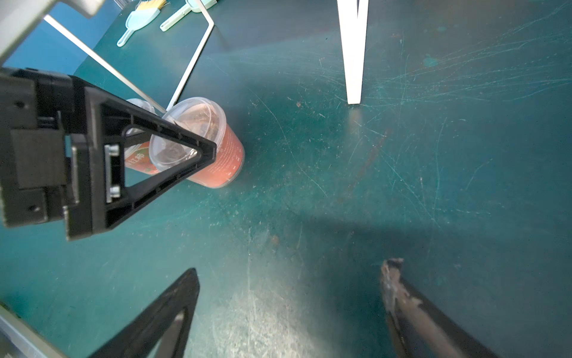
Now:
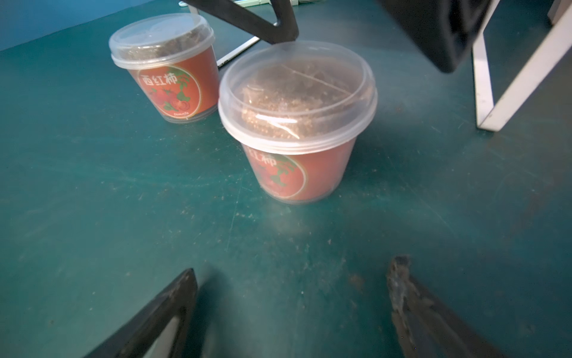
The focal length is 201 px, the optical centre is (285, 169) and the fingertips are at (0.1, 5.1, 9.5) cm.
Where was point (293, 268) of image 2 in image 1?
[244, 244]
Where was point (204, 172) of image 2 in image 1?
[186, 205]
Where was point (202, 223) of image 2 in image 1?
[194, 236]
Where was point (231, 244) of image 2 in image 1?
[211, 243]
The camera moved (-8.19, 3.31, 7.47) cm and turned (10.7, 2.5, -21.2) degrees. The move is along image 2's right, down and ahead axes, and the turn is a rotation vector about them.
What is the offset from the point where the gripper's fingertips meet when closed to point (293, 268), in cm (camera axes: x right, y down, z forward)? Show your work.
Same point in image 1: (244, 244)
Lens distortion: small
Without the rotation = (244, 244) rotated by (-10.7, -2.5, 21.2) degrees = (197, 266)
Disparity in x = 197 - 293 = -96 px
Pixels from centre = 197 - 285 = -88 px
Depth = (focal length · move right - pixels from centre · move ahead) / disparity = (201 · (-8.19) - (-88) · 7.47) / (-96) = (-1646.19 - (-657.36)) / (-96) = -988.83 / (-96) = 10.3 cm
Right of the camera ≈ 0.4 cm
Down from the camera ≈ 4.7 cm
Offset = (right, down, depth) - fingertips = (0.4, 4.7, 10.3) - (0.1, 5.1, 9.5) = (0.3, -0.4, 0.8) cm
Would closing now pinch that exact spot? maybe
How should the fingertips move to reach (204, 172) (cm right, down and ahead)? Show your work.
Same point in image 1: (186, 205)
Lens distortion: small
Without the rotation = (186, 205) rotated by (-10.7, -2.5, 21.2) degrees = (157, 203)
Disparity in x = 157 - 204 = -47 px
Pixels from centre = 157 - 285 = -128 px
Depth = (focal length · move right - pixels from centre · move ahead) / disparity = (201 · (-8.19) - (-128) · 7.47) / (-47) = (-1646.19 - (-956.16)) / (-47) = -690.03 / (-47) = 14.7 cm
Right of the camera = (x - centre x) · depth / focal length = (204 - 285) · 14.7 / 201 = -5.9 cm
Down from the camera = (y - centre y) · depth / focal length = (172 - 169) · 14.7 / 201 = 0.2 cm
Offset = (right, down, depth) - fingertips = (-5.9, 0.2, 14.7) - (0.1, 5.1, 9.5) = (-6.0, -4.9, 5.2) cm
Would closing now pinch that exact spot? no
